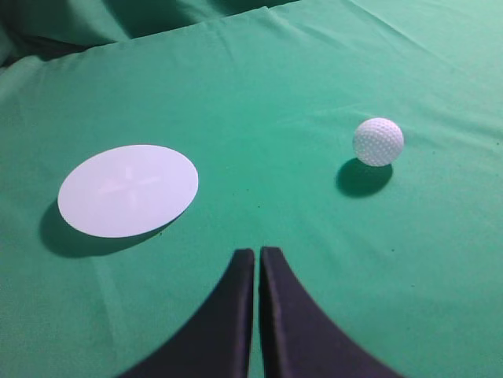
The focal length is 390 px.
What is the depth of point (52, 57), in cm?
64.9
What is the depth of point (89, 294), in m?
0.273
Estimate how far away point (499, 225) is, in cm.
26.9
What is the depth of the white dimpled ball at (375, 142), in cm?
29.6
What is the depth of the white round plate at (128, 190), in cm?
32.7
